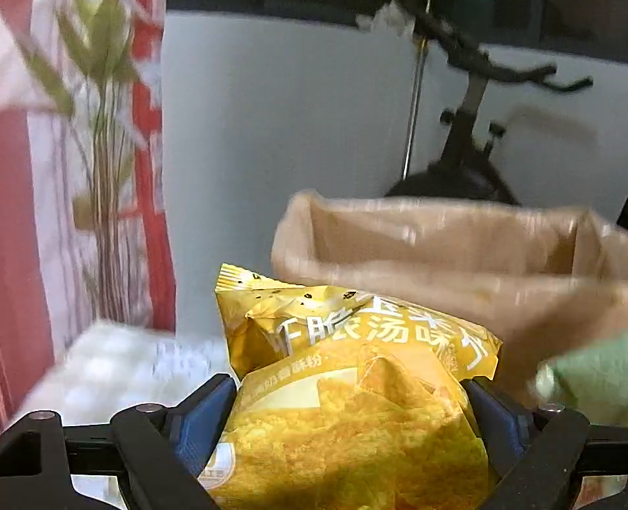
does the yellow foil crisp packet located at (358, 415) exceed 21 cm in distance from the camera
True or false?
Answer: false
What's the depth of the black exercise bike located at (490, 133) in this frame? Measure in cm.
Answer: 133.4 cm
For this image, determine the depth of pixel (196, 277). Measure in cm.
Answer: 133.0 cm
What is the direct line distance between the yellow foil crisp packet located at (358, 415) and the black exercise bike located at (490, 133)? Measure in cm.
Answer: 137.3 cm
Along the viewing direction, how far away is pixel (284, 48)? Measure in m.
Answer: 1.333 m
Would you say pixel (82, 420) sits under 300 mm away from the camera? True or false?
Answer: false
